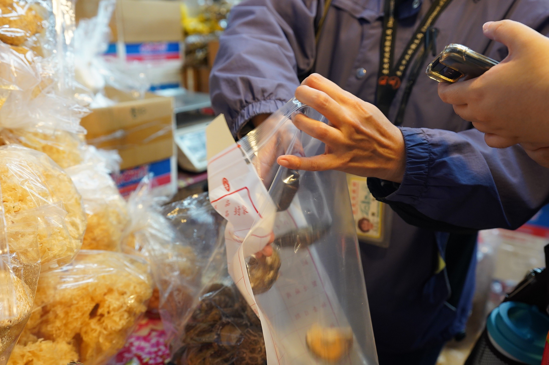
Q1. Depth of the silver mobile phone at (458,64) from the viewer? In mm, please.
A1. 481 mm or so.

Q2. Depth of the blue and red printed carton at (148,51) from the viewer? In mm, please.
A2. 1680 mm or so.

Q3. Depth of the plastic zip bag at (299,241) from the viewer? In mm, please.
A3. 585 mm or so.

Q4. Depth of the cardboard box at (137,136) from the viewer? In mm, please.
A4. 1083 mm or so.

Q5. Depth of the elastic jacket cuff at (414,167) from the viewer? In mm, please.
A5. 572 mm or so.

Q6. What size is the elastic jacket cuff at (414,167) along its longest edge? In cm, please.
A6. I'd say 10.0 cm.

